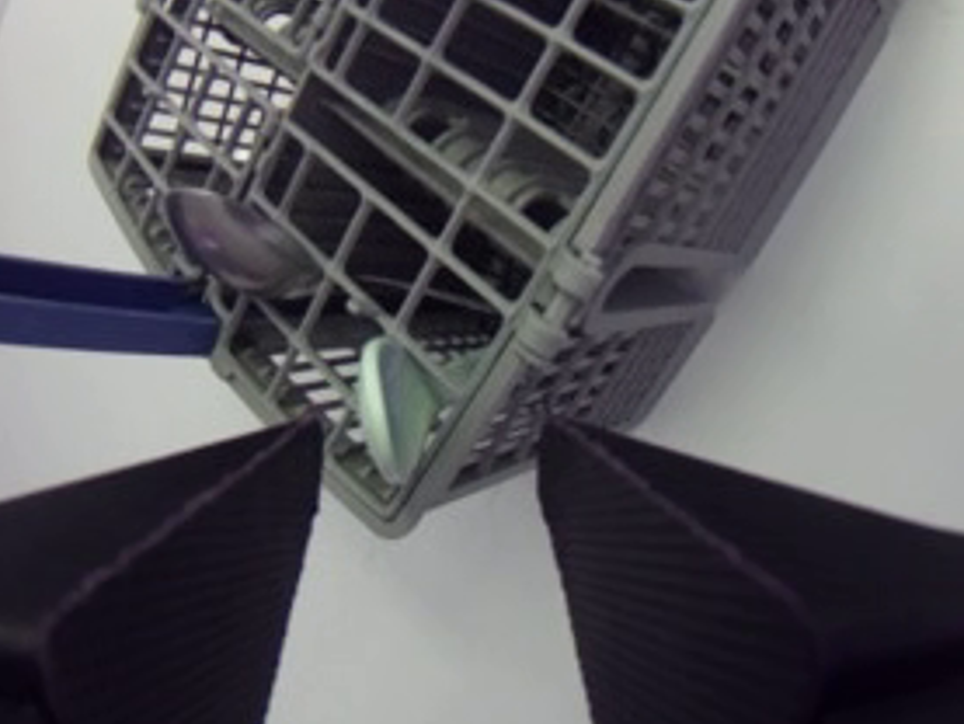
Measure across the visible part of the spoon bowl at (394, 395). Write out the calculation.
Physical span ≈ 2.6 cm
Edge pixels: (398, 346), (398, 485)
Apparent span = 485 - 346 = 139 px
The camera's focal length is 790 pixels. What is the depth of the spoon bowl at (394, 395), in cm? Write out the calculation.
Depth = focal length * physical span / apparent span = 790 * 2.6 / 139 = 14.8 cm
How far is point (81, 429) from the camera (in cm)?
44.7
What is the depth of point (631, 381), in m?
0.198
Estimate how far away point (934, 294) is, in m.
0.184
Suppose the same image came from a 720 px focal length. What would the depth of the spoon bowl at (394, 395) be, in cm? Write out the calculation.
Depth = focal length * physical span / apparent span = 720 * 2.6 / 139 = 13.5 cm
